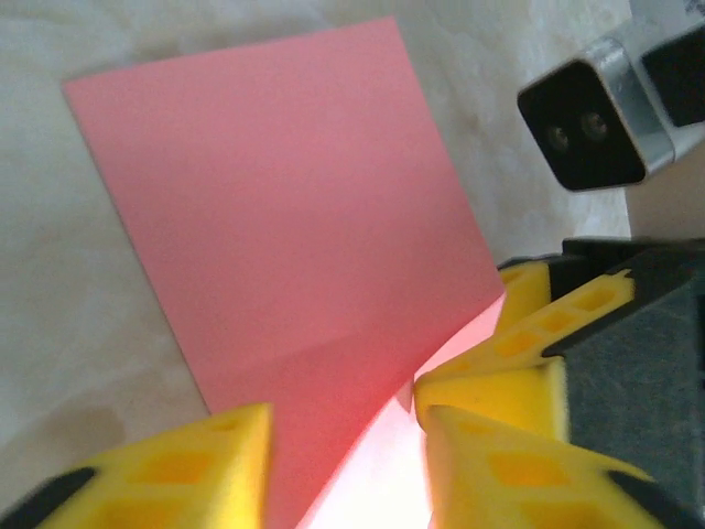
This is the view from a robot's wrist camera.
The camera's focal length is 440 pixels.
[request] Sideways and up-down adjustment to point the claw at the paper seen at (280, 176)?
[reply] left: 0.9 in; up: 1.5 in
[request] Robot self-check: advance 4 in in gripper direction; still short of the paper seen at (280, 176)?
[reply] no
